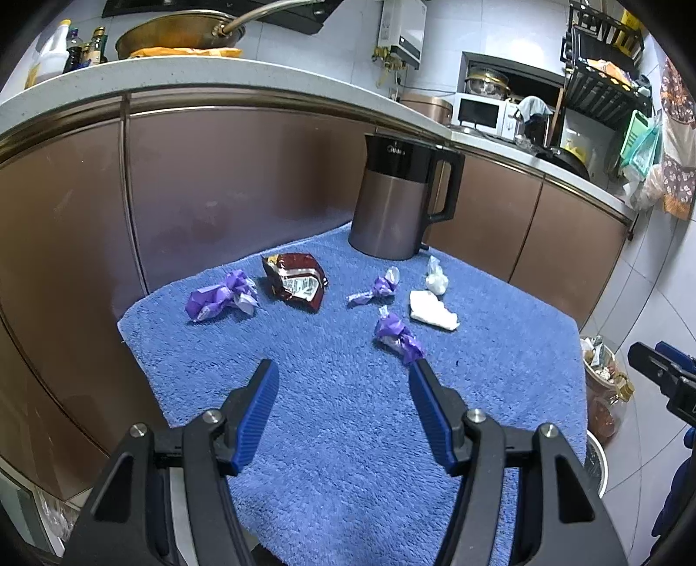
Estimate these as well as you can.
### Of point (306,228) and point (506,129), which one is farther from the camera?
point (506,129)

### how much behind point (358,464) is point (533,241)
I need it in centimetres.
72.7 centimeters

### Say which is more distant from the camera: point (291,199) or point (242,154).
point (291,199)

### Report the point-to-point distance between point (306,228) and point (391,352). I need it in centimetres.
35.7 centimeters

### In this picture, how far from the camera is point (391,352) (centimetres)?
30.9 centimeters

